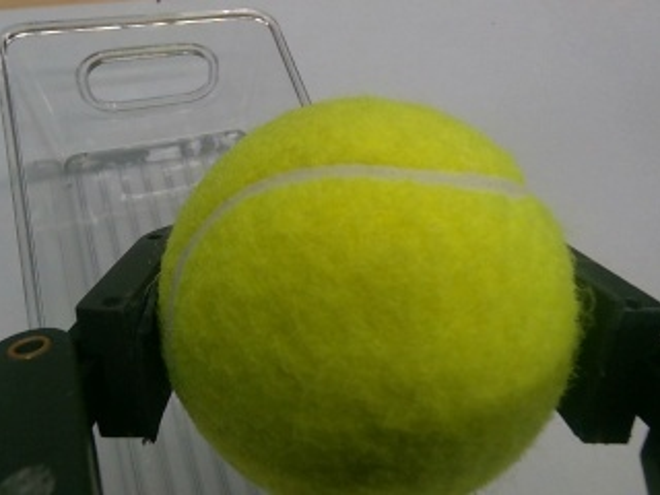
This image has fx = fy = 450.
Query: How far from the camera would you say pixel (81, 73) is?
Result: 17.7 cm from the camera.
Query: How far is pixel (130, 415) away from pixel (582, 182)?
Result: I get 30.2 cm.
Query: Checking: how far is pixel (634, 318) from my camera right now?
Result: The depth is 7.1 cm.
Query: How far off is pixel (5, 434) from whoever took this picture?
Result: Looks like 4.8 cm.
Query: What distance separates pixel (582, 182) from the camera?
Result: 29.3 cm from the camera.
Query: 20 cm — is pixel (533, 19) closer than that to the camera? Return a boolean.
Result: false
